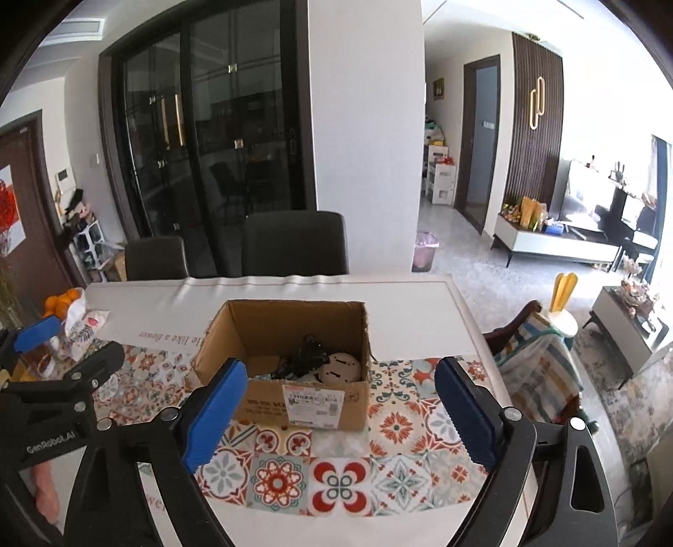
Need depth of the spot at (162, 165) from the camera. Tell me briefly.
Approximately 1.35m.

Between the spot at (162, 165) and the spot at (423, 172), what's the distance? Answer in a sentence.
My estimate is 3.45m.

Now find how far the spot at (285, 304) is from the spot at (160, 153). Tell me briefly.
Best guess: 1.76m.

